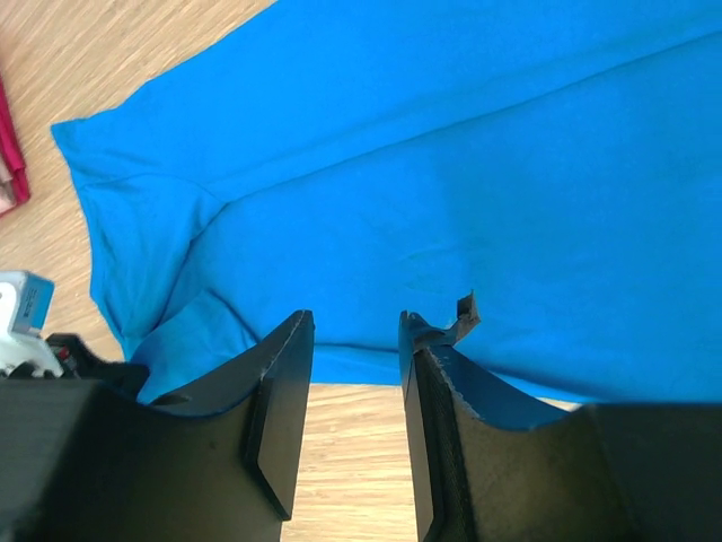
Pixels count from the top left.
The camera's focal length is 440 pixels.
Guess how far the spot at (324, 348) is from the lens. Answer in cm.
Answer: Around 34.0 cm.
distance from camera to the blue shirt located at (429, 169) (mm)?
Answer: About 284 mm from the camera.
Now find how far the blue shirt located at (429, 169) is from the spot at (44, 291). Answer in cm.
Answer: My estimate is 27.0 cm.
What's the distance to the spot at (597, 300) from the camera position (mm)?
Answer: About 244 mm.
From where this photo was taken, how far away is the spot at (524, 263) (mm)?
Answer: About 262 mm.
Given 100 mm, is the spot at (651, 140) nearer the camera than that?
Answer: Nope.
